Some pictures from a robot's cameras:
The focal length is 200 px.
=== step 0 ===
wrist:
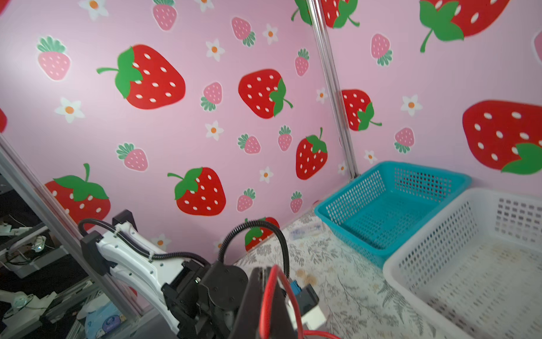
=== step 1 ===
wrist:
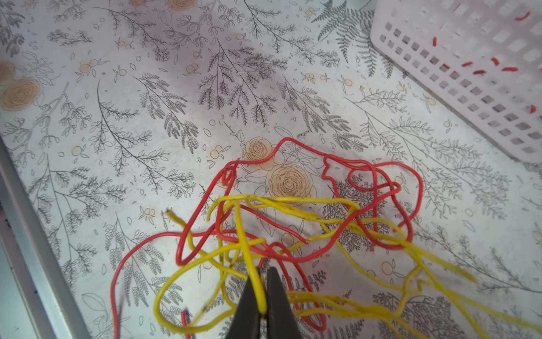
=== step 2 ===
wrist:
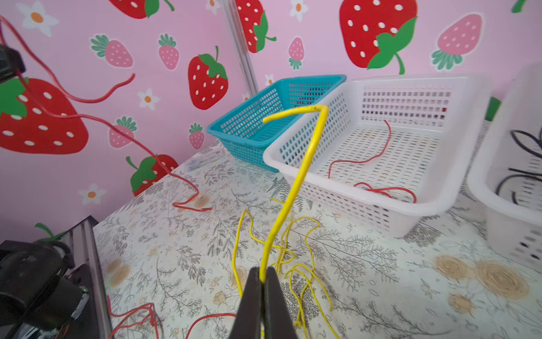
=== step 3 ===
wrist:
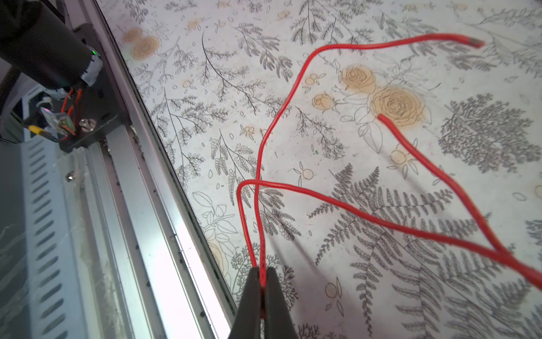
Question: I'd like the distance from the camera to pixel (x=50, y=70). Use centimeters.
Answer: around 18.7cm

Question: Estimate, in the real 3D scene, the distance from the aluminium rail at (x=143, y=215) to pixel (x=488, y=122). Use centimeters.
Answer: around 27.3cm

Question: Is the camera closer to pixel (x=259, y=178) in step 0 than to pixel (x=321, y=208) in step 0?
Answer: no

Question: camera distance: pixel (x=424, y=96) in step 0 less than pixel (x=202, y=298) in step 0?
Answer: no

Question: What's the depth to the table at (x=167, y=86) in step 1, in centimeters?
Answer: around 20.5cm

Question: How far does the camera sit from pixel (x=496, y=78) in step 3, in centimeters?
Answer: around 16.2cm

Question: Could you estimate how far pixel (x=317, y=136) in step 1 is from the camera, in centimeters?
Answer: around 19.5cm

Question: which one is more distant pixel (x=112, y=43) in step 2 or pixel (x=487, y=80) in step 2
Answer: pixel (x=112, y=43) in step 2

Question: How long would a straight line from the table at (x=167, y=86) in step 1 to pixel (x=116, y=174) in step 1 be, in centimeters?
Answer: around 9.7cm

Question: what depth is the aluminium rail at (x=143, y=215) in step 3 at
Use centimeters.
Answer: around 16.1cm

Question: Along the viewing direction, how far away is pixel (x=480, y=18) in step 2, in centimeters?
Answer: around 38.1cm

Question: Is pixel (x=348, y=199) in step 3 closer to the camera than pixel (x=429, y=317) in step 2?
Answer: yes

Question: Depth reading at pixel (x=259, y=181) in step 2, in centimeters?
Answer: around 48.0cm

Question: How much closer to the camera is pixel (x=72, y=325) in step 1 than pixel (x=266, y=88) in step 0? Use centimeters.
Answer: 59.0cm

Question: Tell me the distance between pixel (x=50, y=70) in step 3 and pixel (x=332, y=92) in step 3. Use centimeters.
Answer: around 27.7cm

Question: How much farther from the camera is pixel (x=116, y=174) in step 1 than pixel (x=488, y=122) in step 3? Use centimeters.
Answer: 2.4cm

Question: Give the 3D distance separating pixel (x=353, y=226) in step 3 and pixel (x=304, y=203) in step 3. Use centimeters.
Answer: around 3.5cm

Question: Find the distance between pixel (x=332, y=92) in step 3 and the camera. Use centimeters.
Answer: around 17.9cm

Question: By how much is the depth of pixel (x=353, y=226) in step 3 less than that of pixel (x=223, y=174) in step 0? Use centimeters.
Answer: 58.4cm

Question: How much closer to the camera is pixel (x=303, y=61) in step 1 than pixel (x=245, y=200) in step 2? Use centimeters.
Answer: 22.1cm

